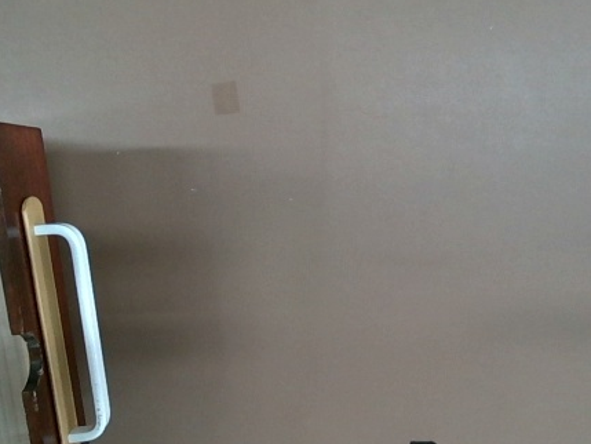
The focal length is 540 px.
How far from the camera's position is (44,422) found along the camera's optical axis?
0.374 m

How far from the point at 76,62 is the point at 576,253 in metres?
0.528

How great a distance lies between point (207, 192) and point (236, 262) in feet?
0.249

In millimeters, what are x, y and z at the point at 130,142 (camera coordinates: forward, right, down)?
(522, -161, -76)

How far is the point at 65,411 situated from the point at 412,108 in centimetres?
40.6

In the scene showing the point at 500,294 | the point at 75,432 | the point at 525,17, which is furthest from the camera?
the point at 500,294

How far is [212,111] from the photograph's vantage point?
52.0cm

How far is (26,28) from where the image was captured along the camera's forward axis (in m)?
0.507

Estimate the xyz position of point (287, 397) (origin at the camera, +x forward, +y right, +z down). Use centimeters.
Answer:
(55.8, -0.9, 18.7)

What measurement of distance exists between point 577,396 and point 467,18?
0.407 meters

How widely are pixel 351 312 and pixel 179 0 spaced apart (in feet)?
1.128

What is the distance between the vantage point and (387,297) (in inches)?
21.52

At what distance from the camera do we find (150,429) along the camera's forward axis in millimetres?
559

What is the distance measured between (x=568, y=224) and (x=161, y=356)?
43.7 centimetres

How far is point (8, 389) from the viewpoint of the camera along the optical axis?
0.425 metres

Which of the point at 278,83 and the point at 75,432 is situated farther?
the point at 278,83

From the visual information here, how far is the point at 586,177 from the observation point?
53.6 centimetres

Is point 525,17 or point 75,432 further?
point 525,17

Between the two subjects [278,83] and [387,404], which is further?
[387,404]

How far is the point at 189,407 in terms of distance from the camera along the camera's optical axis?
0.557 meters

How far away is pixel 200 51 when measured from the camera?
1.684 ft

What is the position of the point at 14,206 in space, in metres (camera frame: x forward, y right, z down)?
(0.360, -0.191, -0.011)

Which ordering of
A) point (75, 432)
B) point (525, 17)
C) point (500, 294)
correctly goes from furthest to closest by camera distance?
point (500, 294) → point (525, 17) → point (75, 432)
